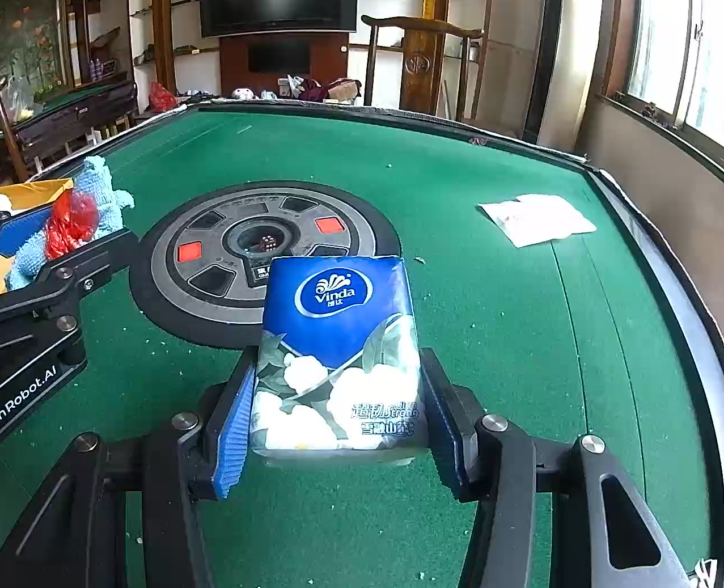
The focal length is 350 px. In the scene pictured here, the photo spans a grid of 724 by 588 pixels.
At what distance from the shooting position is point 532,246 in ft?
1.040

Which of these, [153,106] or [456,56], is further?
[153,106]

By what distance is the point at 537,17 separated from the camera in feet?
4.799

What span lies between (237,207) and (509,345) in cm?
27.3

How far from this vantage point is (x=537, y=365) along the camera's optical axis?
0.693ft

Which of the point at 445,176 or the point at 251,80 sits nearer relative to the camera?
the point at 445,176

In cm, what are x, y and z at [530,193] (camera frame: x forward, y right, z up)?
(41.3, 22.7, 12.9)

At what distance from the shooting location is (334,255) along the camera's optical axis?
279mm

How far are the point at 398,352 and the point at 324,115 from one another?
60.7 cm

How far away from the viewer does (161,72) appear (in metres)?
2.221

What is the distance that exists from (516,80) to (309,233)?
7.573 ft

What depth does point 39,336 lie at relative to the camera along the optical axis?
0.069 m

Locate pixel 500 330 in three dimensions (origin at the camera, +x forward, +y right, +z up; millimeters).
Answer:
(233, 98, -26)

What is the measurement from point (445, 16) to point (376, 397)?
2404mm

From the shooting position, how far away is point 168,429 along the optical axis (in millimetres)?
71

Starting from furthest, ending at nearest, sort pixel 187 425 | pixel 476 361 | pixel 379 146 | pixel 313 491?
pixel 379 146 > pixel 476 361 > pixel 313 491 > pixel 187 425

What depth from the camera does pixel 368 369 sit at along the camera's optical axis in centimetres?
10.3

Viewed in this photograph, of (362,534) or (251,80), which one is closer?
(362,534)

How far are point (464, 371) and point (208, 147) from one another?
469 mm

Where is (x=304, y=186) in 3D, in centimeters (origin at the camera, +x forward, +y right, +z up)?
(36.8, -6.2, 11.8)

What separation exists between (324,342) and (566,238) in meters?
0.341

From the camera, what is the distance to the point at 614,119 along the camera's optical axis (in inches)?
53.03

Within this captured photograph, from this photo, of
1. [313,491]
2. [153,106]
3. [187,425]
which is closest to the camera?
[187,425]
